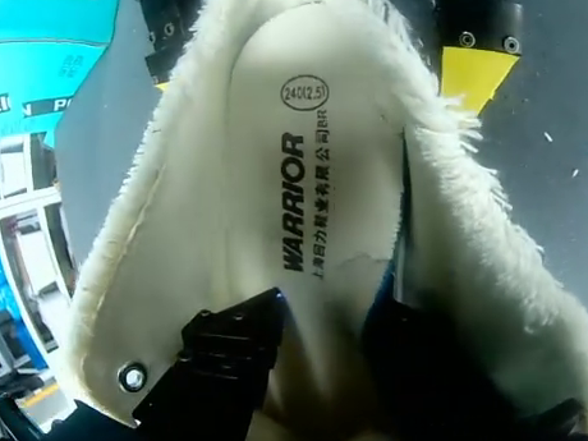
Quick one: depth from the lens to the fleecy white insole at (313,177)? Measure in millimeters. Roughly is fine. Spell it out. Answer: Eighty-six millimetres
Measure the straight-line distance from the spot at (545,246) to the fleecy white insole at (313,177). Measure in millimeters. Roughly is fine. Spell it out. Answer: Ninety-six millimetres
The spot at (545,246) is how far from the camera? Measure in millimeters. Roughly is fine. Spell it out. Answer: Seventy-one millimetres
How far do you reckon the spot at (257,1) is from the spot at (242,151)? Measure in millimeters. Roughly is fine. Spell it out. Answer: Fifty-two millimetres
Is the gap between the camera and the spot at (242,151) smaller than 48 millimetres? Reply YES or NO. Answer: NO
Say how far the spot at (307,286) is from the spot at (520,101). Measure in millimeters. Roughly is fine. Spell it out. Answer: One hundred six millimetres
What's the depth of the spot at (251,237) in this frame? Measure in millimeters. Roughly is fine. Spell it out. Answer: One hundred one millimetres
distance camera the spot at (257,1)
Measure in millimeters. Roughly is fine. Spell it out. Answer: Sixty-three millimetres
